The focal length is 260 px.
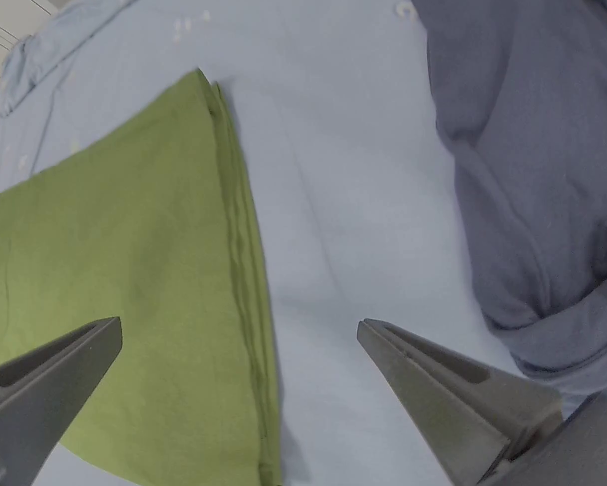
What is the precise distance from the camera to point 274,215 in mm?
141

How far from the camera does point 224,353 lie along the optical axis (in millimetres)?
126

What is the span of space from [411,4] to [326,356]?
233mm

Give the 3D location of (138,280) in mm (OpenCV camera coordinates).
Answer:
(-103, 28, 143)

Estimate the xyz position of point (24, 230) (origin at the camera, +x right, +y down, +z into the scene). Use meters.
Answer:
(-0.306, 0.000, 0.181)

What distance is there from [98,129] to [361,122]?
10.64 inches

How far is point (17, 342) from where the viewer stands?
0.16 m

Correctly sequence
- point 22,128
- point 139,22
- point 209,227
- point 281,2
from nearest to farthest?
point 209,227 < point 281,2 < point 139,22 < point 22,128

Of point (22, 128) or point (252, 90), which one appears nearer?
point (252, 90)

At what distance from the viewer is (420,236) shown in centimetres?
12.3

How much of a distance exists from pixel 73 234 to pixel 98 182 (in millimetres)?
52

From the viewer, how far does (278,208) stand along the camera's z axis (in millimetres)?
141

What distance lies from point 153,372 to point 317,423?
9.4 cm

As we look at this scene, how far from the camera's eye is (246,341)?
0.13 meters

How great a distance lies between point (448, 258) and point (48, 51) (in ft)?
2.77

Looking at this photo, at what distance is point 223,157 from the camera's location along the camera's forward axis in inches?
5.91

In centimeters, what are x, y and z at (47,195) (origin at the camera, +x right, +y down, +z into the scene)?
(-26.6, -4.1, 18.3)

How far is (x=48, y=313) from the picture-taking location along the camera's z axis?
0.16m

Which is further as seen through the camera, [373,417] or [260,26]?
[260,26]

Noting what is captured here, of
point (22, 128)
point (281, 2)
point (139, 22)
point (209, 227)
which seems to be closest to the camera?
point (209, 227)

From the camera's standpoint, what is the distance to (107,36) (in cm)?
26.2

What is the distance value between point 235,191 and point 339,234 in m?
0.06

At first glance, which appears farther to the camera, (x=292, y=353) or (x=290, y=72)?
(x=290, y=72)
